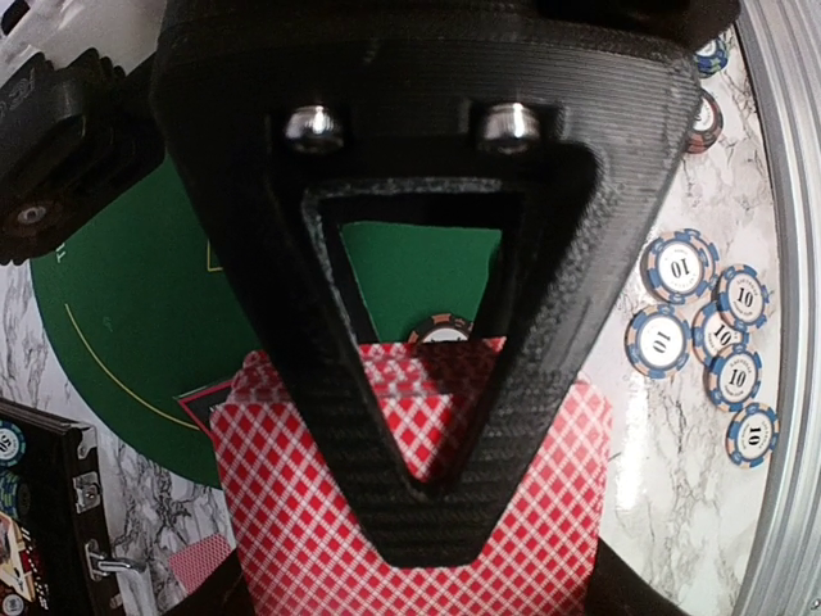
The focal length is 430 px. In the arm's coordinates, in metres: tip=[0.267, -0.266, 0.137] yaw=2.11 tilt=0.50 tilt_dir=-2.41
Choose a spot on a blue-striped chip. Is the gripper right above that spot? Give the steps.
Blue-striped chip: pixel (753, 430)
Where the gripper would land: (422, 542)
Error right in the picture ≈ 0.183 m
Error up in the picture ≈ -0.010 m, after correcting for the viewing angle (in raw pixels, the point is above the landing spot)
Picture right, in the arm's axes = (cos(yaw), sin(yaw)) = (cos(2.11), sin(2.11)) = (-0.513, 0.858)
Picture up, in the arm's axes = (-sin(yaw), cos(yaw)) = (-0.858, -0.513)
Move = error right * picture right + error up * picture up = 0.183 * (-0.513, 0.858) + (-0.010) * (-0.858, -0.513) = (-0.085, 0.162) m
Target = tip + move = (0.267, -0.266) + (-0.085, 0.162) = (0.182, -0.104) m
Distance to move = sqrt((-0.085)^2 + 0.162^2) = 0.183 m
Lined up (within 0.02 m)? 0.183 >= 0.02, so no
